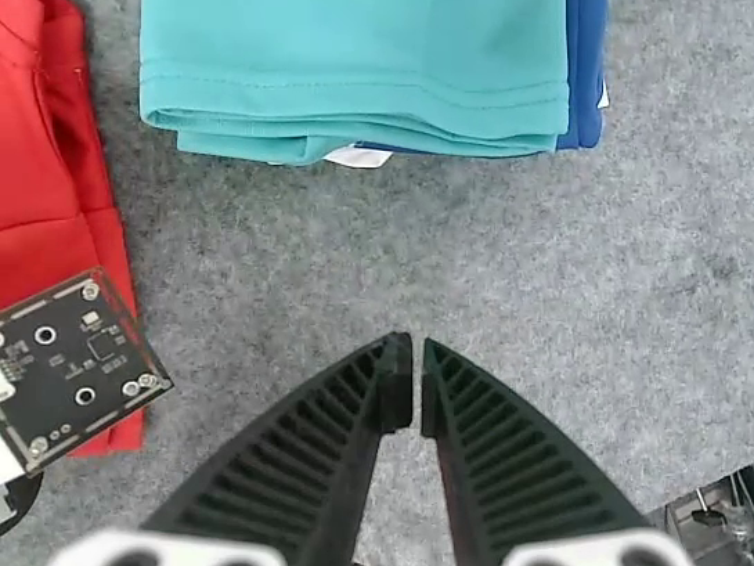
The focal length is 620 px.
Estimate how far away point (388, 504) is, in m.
0.288
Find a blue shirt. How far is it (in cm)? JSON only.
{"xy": [594, 31], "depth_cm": 22.2}
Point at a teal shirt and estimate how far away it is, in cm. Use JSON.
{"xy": [361, 31], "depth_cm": 21.3}
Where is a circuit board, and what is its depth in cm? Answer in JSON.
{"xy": [69, 377], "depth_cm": 17.5}
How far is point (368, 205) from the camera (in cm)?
27.1
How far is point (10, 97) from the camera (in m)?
0.229
